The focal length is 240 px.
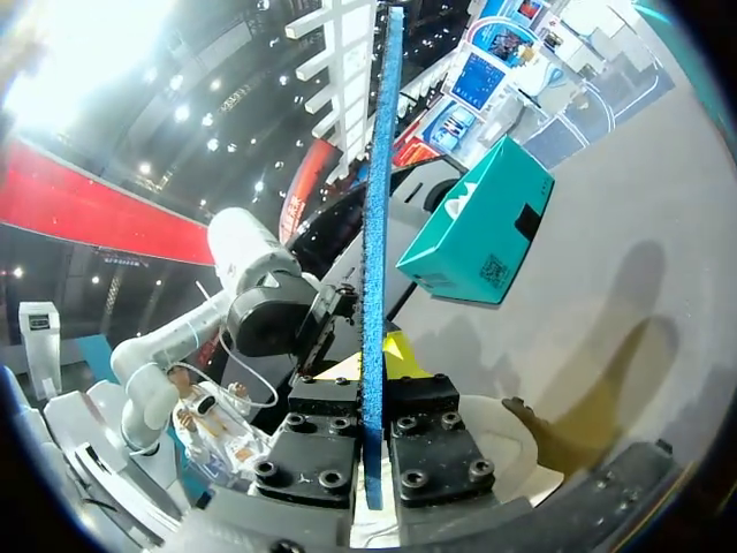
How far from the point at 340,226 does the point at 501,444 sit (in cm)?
268.6

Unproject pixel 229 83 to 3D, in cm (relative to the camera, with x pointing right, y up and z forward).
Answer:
(-292.1, 369.3, 326.4)

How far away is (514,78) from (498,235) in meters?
6.642

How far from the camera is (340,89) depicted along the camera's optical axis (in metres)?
5.202

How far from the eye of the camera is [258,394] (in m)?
2.218

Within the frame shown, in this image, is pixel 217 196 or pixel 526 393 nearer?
pixel 526 393

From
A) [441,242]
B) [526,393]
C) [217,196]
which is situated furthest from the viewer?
[217,196]

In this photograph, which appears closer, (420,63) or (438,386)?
(438,386)

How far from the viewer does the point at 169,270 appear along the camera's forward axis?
4.239m

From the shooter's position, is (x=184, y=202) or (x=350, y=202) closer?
(x=350, y=202)

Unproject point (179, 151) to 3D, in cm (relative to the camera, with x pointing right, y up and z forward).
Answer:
(-397.5, 233.0, 339.1)

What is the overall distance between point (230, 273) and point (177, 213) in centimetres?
586.3

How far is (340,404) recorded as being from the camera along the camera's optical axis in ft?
0.232

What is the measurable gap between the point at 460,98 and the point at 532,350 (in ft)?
25.025

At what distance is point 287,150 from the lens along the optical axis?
5.552 meters

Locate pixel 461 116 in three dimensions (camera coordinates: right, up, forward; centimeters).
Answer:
(258.5, 439.9, 594.5)

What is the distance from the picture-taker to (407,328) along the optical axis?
0.716 meters

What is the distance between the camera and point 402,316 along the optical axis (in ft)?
2.806

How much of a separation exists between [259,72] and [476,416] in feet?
19.530

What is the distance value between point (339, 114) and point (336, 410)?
23.528ft

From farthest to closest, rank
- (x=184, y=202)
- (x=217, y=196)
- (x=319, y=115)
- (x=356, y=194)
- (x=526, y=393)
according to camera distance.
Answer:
(x=319, y=115) → (x=217, y=196) → (x=184, y=202) → (x=356, y=194) → (x=526, y=393)

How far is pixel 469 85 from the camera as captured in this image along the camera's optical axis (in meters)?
4.963

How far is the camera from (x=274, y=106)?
4.465 metres
